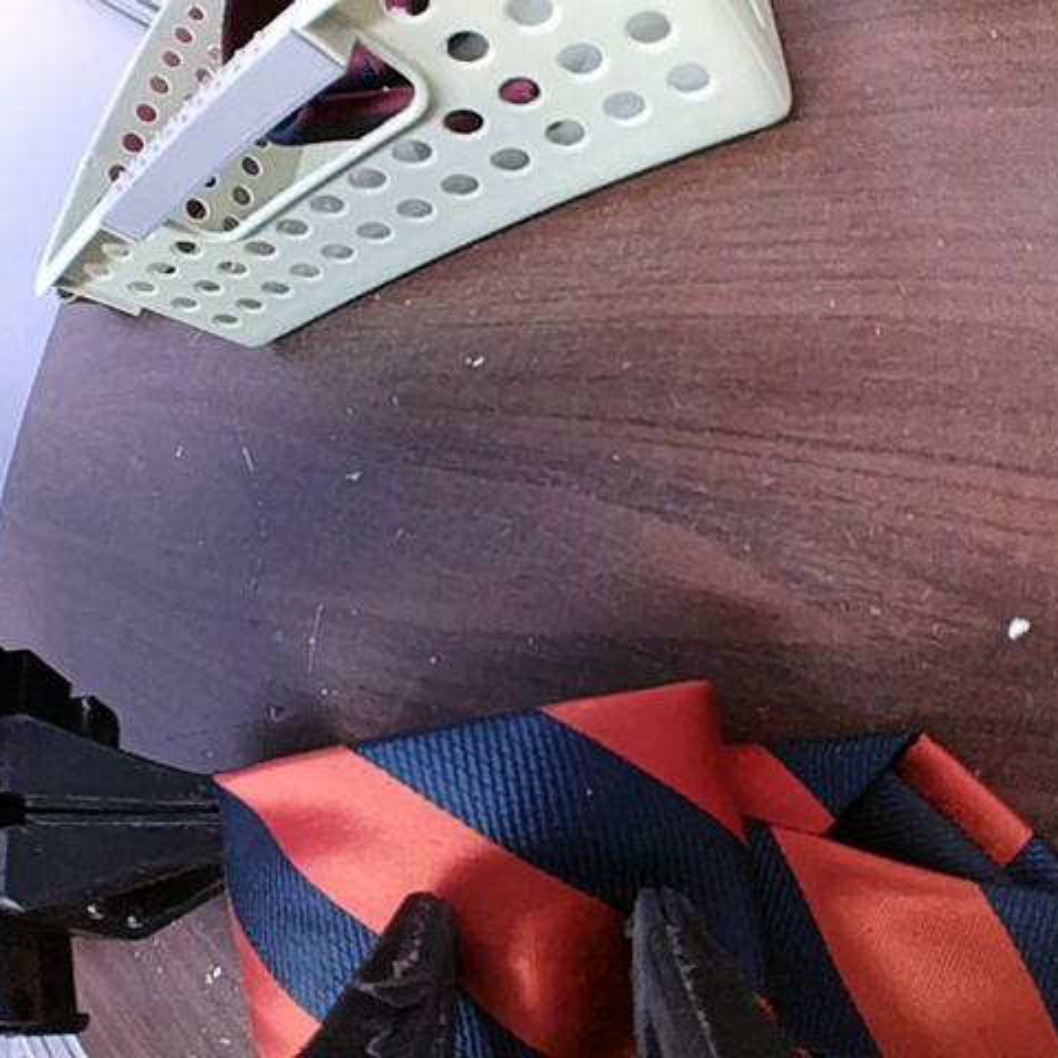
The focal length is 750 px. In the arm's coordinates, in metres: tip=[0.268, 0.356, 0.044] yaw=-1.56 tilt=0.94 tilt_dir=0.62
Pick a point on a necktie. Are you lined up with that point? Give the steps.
Necktie: at (887, 902)
Going straight down, the gripper lands at: (544, 925)
Gap right in the picture ≈ 0.040 m
Gap up in the picture ≈ -0.001 m
Picture right, in the arm's axes = (cos(yaw), sin(yaw)) = (cos(-1.56), sin(-1.56)) = (0.011, -1.000)
Picture up, in the arm's axes = (-sin(yaw), cos(yaw)) = (1.000, 0.011)
Move = gap right * picture right + gap up * picture up = 0.040 * (0.011, -1.000) + (-0.001) * (1.000, 0.011) = (-0.001, -0.040) m
New position = tip + move = (0.268, 0.356) + (-0.001, -0.040) = (0.267, 0.316) m
Length of the move = sqrt((-0.001)^2 + (-0.040)^2) = 0.040 m
Lined up (within 0.02 m)? 0.040 >= 0.02, so no
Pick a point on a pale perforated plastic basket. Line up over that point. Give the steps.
Pale perforated plastic basket: at (225, 232)
Going straight down, the gripper lands at: (544, 925)
Gap right in the picture ≈ -0.083 m
Gap up in the picture ≈ 0.149 m
Picture right, in the arm's axes = (cos(yaw), sin(yaw)) = (cos(-1.56), sin(-1.56)) = (0.011, -1.000)
Picture up, in the arm's axes = (-sin(yaw), cos(yaw)) = (1.000, 0.011)
Move = gap right * picture right + gap up * picture up = -0.083 * (0.011, -1.000) + 0.149 * (1.000, 0.011) = (0.148, 0.085) m
New position = tip + move = (0.268, 0.356) + (0.148, 0.085) = (0.416, 0.441) m
Length of the move = sqrt(0.148^2 + 0.085^2) = 0.171 m
Lined up before the move (within 0.02 m)? 0.171 >= 0.02, so no
